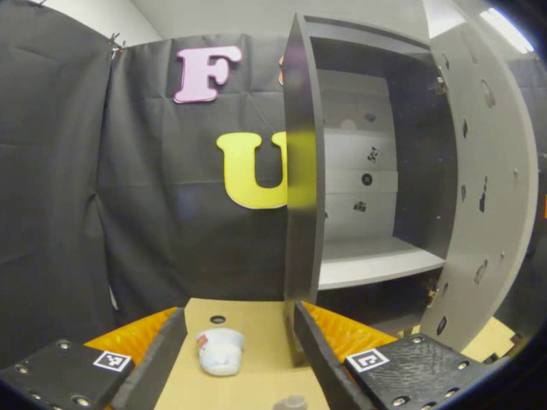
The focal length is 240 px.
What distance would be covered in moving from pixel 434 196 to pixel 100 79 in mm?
1420

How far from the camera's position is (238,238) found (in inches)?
34.78

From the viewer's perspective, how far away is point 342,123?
27.43 inches

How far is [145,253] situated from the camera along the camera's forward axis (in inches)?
33.49

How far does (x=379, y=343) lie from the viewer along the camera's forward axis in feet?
0.302

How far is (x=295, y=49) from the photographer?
42.2cm

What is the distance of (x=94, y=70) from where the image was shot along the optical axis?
0.646 m

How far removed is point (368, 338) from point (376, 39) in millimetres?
649

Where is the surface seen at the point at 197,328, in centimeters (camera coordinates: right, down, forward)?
(-25.6, 51.8, 69.8)

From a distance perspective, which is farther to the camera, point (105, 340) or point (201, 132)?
point (201, 132)

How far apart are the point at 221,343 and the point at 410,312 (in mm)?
561

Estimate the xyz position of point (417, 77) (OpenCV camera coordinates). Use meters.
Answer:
(0.462, -0.421, 0.496)

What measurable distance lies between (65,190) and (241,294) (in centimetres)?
86.6

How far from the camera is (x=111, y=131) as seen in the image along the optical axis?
766 mm

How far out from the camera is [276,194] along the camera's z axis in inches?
33.87

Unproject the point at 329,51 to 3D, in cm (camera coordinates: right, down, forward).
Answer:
(17.1, -45.6, 47.4)

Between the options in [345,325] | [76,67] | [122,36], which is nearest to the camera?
[345,325]

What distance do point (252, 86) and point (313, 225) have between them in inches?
30.37

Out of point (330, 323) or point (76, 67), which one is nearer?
point (330, 323)

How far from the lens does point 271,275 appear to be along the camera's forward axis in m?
0.918

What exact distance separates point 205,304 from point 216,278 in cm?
14.4

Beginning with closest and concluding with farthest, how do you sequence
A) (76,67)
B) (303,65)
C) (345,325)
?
1. (345,325)
2. (303,65)
3. (76,67)

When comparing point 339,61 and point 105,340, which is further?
point 339,61
